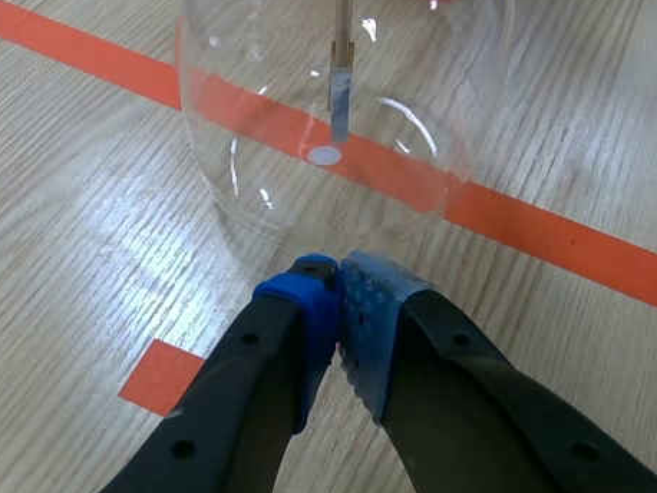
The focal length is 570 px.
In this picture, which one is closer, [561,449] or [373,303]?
[561,449]

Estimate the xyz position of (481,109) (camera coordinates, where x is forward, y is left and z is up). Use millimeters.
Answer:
(219, -58, 52)

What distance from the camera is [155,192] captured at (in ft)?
0.63

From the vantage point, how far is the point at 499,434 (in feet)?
0.28

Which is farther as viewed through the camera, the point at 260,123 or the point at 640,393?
the point at 260,123

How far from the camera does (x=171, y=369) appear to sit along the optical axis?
16.1 cm

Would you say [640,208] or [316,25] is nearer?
[640,208]

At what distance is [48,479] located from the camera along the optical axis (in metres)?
0.14

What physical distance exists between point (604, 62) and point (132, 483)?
239mm

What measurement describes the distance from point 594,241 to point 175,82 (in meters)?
0.16

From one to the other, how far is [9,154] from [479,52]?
0.619 ft

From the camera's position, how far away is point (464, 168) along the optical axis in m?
0.20

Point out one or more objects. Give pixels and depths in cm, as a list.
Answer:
- flask (263, 116): 21.0 cm
- foil leaf (340, 95): 17.4 cm

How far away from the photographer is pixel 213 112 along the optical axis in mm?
211

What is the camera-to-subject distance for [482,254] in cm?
18.5

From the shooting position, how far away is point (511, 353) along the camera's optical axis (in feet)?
0.55

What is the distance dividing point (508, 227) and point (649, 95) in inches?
3.55

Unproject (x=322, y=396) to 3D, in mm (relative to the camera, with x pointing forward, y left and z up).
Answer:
(158, 2, -42)
